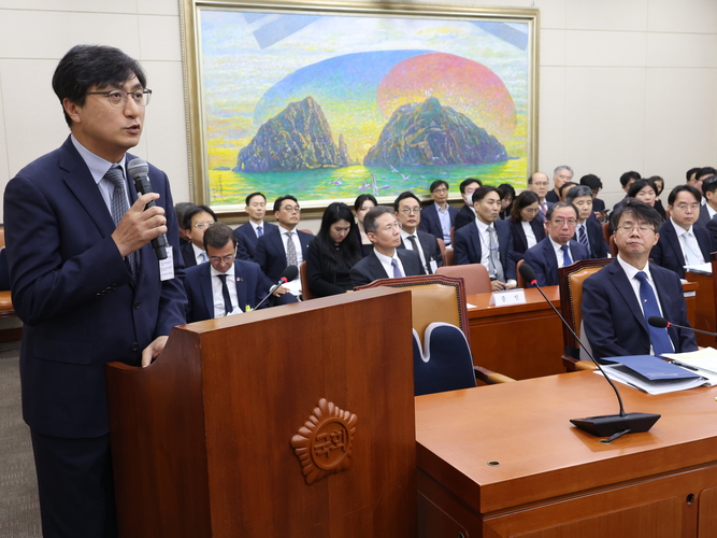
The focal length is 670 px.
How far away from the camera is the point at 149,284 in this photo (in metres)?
1.43

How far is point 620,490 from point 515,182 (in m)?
6.66

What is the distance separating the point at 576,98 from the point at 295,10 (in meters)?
3.57

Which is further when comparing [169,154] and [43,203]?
[169,154]

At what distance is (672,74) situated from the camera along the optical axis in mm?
8499

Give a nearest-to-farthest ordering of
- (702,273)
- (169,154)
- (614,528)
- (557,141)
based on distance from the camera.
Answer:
(614,528) → (702,273) → (169,154) → (557,141)

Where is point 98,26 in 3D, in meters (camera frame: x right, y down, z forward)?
(-2.36, -2.20, 6.02)

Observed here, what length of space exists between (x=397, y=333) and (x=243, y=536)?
18.0 inches

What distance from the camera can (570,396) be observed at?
6.42 ft

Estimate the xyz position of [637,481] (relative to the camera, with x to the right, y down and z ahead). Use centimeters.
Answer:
(64, 48, 153)

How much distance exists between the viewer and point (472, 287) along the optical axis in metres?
4.23

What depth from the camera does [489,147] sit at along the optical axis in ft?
25.3

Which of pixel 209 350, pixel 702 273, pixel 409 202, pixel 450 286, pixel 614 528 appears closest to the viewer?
pixel 209 350

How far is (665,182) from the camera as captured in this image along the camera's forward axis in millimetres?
8616

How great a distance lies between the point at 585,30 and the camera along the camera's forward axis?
26.2ft

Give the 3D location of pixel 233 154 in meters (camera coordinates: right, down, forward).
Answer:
(-1.23, -1.13, 6.58)

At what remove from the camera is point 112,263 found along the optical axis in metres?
1.25

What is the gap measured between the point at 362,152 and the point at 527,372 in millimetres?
3974

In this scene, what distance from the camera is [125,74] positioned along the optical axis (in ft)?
4.35

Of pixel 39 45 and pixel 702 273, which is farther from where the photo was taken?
pixel 39 45

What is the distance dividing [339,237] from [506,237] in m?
1.56

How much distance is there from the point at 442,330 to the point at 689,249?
126 inches

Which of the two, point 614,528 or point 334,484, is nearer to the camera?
point 334,484
